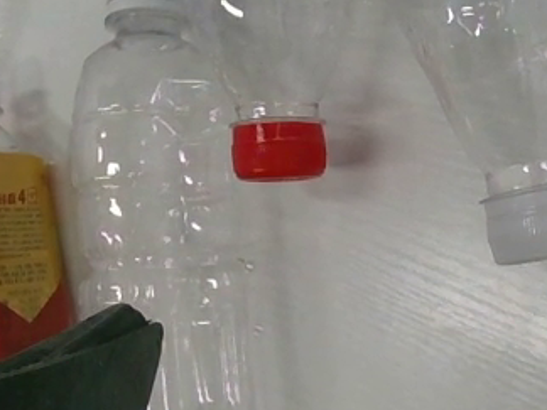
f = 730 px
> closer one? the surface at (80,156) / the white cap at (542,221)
white cap at (542,221)
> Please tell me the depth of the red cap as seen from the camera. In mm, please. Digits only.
245
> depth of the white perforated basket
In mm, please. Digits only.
Can't see any white perforated basket.
